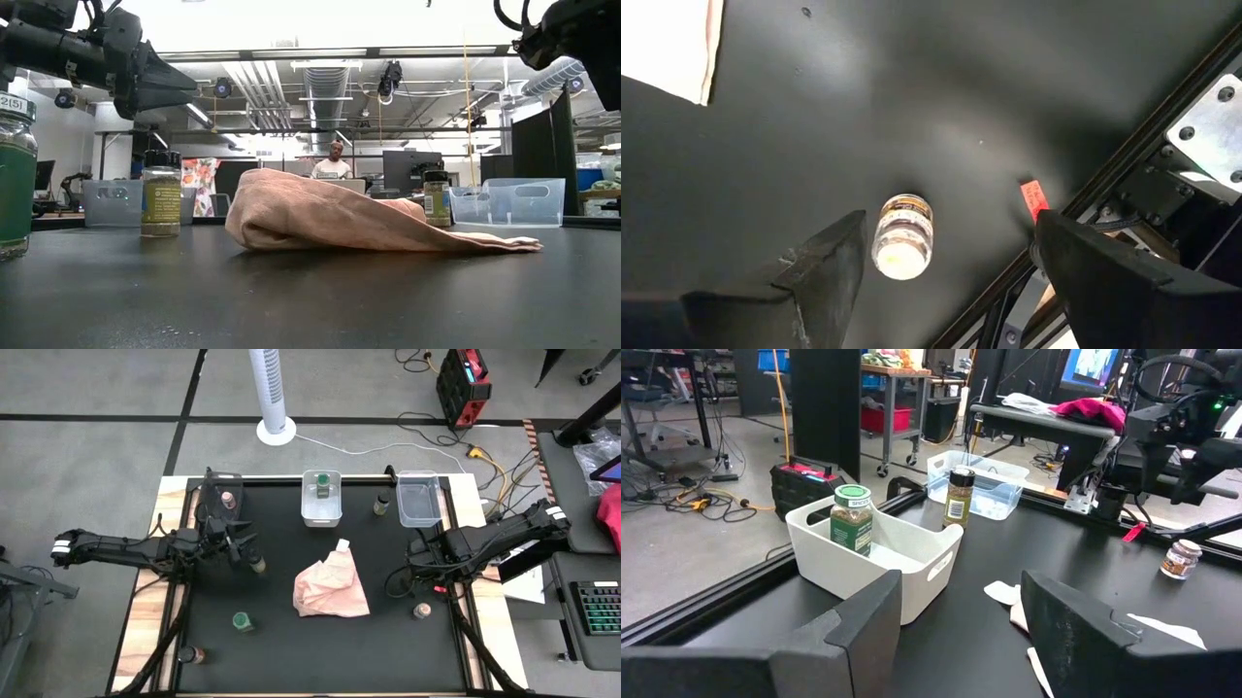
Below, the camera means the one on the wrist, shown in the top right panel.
Q: I need the distance between the fingertips and the tan-pink-lidded jar at [902, 235].
a. 313 mm b. 95 mm c. 173 mm
A: b.
